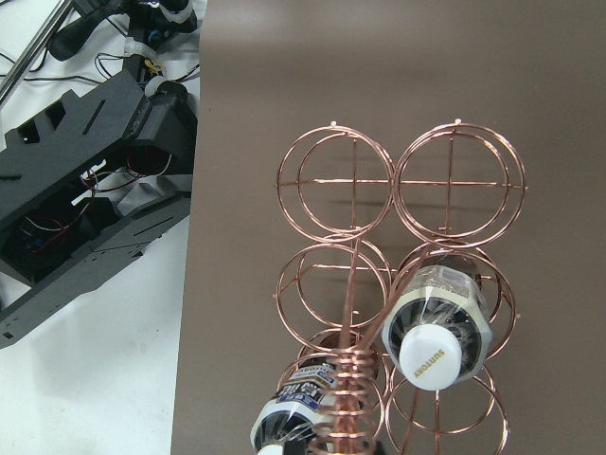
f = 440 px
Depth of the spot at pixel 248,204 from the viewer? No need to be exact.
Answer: about 49 cm
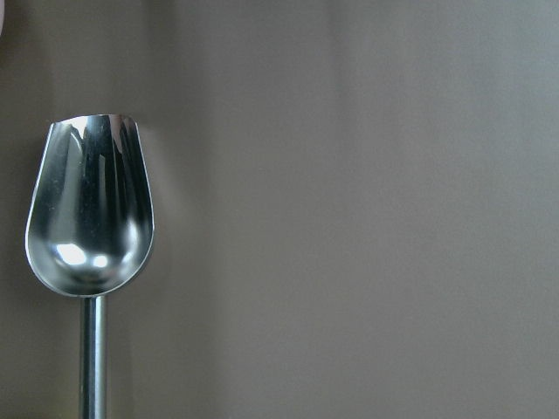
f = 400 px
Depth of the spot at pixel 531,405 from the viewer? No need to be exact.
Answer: about 35 cm
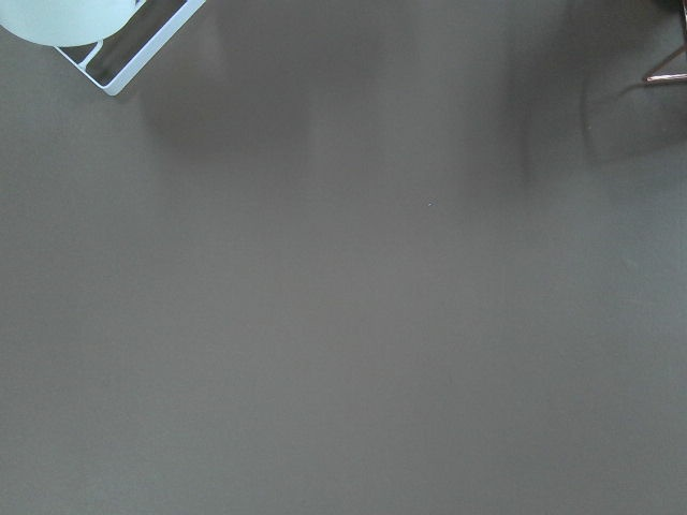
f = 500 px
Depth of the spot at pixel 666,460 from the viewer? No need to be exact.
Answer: about 35 cm
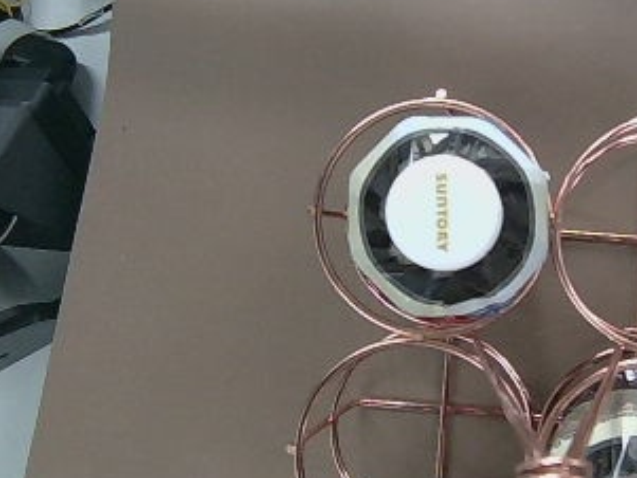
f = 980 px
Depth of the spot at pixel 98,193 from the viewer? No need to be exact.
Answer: about 50 cm
